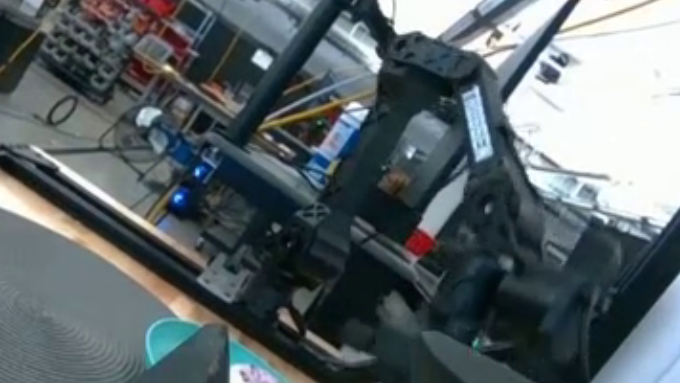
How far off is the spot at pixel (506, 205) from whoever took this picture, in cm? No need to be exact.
59
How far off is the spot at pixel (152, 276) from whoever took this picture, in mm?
733
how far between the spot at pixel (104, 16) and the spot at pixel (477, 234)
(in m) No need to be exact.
4.64
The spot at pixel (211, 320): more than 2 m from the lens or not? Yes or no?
no
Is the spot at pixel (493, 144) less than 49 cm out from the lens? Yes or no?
no
